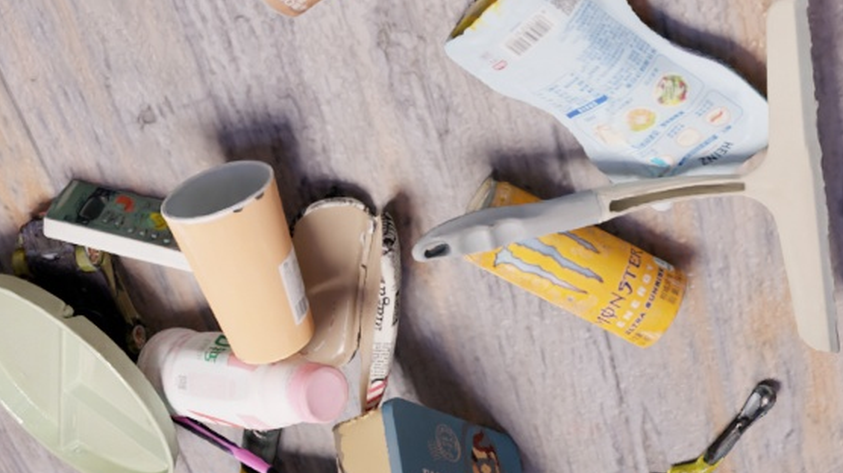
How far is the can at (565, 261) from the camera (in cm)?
91.5
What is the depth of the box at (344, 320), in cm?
97.6
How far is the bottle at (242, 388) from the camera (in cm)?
100.1
